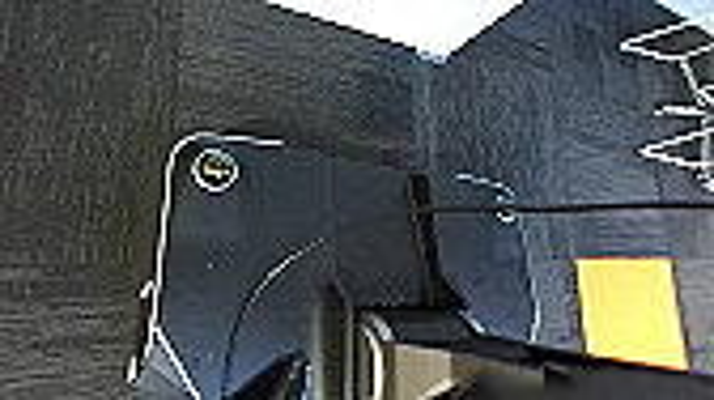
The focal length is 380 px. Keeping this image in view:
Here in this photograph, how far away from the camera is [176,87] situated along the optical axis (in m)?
0.744

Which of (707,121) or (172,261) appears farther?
(707,121)

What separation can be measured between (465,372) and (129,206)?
619mm

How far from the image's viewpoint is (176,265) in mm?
439

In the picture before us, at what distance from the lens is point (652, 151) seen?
5.494ft

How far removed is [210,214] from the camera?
18.61 inches

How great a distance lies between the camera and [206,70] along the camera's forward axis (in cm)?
77.8

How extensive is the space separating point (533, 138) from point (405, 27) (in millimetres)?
595

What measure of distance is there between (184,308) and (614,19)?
6.829 feet

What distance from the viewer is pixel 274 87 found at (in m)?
0.848

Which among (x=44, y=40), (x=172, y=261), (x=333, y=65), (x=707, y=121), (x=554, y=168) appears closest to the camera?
(x=172, y=261)

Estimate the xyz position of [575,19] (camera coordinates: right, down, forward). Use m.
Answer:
(0.903, -0.771, 1.525)

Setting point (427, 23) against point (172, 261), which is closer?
point (172, 261)

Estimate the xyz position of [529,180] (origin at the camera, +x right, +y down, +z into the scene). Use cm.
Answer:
(57.4, -9.6, 123.0)

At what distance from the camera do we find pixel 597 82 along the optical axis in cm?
152.7

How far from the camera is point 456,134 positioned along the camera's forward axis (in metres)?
1.109

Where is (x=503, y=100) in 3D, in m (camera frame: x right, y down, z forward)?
(0.492, -0.358, 1.231)

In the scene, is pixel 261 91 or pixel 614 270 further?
pixel 614 270

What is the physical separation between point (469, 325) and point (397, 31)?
795mm

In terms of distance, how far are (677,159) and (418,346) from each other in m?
2.034

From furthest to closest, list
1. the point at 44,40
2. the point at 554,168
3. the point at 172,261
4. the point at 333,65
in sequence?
the point at 554,168 → the point at 333,65 → the point at 44,40 → the point at 172,261

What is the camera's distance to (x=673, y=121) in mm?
1820

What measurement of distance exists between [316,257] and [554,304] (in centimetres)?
97.4
